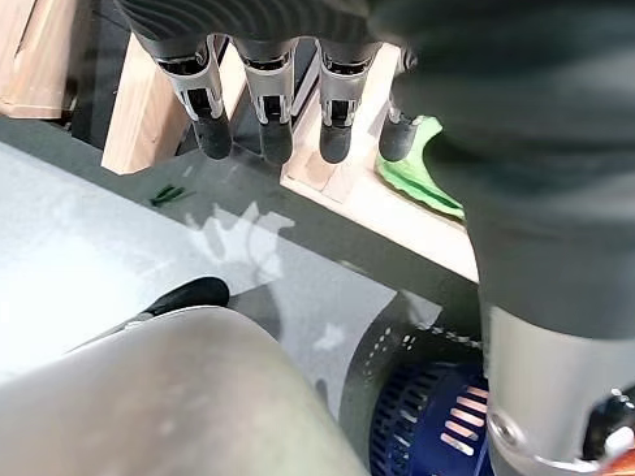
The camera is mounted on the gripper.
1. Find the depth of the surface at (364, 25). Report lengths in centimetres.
8.4
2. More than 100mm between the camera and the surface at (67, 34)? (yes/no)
yes
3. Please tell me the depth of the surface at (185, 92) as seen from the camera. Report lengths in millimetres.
142
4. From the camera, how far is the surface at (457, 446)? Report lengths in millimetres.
444
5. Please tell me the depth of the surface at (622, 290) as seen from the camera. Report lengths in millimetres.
68
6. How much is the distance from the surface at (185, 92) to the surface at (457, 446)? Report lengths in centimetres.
45.6
